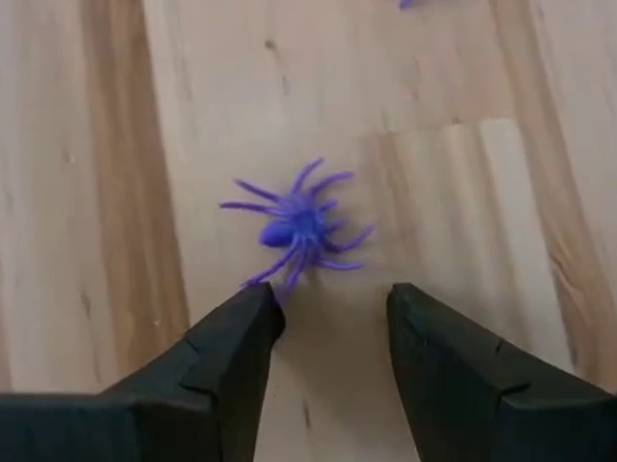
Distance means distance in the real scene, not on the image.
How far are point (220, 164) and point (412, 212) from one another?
46mm

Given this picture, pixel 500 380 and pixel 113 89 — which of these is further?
pixel 113 89

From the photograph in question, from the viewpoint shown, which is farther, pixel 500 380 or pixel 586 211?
pixel 586 211

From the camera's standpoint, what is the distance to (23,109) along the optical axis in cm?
10.6

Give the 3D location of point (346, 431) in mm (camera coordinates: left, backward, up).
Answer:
(-8, -103, -45)

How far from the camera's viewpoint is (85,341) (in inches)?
4.03

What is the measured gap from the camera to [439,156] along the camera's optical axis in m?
0.11

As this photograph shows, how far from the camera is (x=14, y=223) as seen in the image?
0.340 ft

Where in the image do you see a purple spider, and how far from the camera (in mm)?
(300, 229), 104 mm

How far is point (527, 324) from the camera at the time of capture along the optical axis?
0.346ft

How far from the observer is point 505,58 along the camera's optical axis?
0.360 ft

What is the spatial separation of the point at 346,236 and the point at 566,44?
7.0 cm

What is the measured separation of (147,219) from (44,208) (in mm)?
25

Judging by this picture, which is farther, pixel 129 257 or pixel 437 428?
pixel 129 257

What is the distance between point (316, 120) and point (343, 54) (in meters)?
0.02

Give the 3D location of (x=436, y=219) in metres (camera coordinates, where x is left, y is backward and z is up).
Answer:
(-0.029, -0.107, 0.003)

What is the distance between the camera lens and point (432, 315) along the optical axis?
3.37 inches

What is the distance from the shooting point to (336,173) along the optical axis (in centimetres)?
10.7
